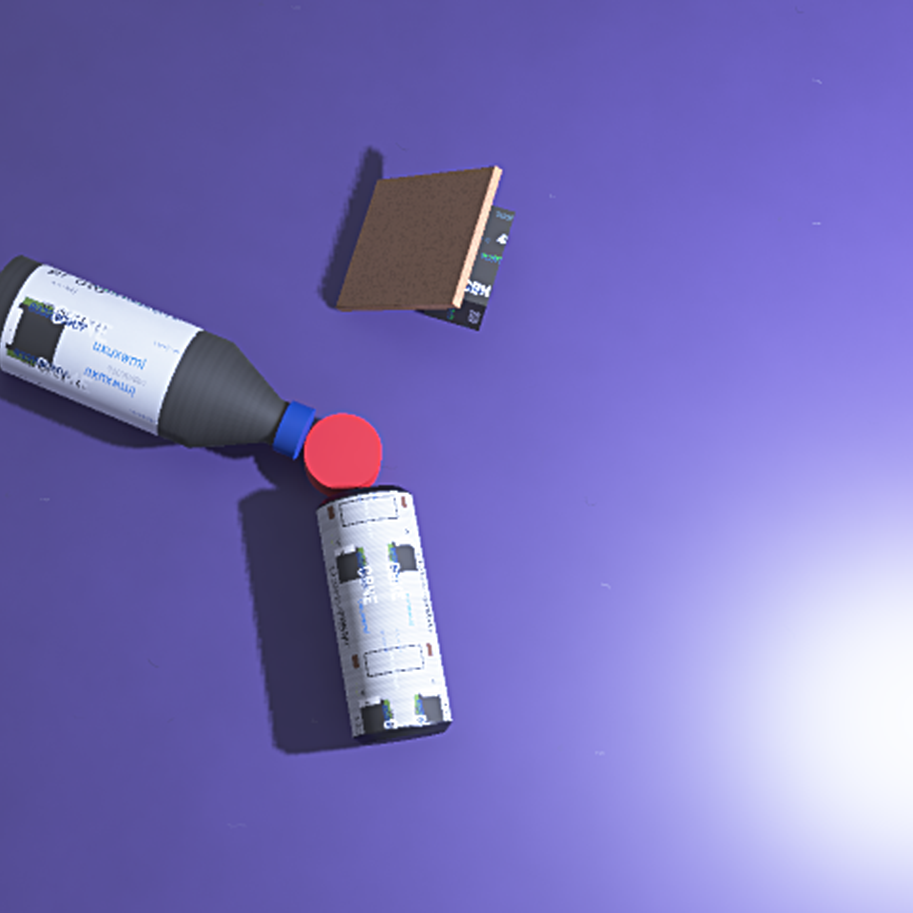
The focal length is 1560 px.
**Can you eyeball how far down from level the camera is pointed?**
Around 75 degrees.

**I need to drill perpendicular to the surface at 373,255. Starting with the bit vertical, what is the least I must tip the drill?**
Around 44 degrees.

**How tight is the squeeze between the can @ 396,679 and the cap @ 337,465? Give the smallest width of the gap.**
Around 0.5 cm.

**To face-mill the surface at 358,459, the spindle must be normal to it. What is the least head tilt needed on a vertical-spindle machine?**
Around 0 degrees.

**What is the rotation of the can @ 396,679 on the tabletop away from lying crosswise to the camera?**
Around 80 degrees.

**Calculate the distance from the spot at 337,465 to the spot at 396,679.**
Around 12.8 cm.

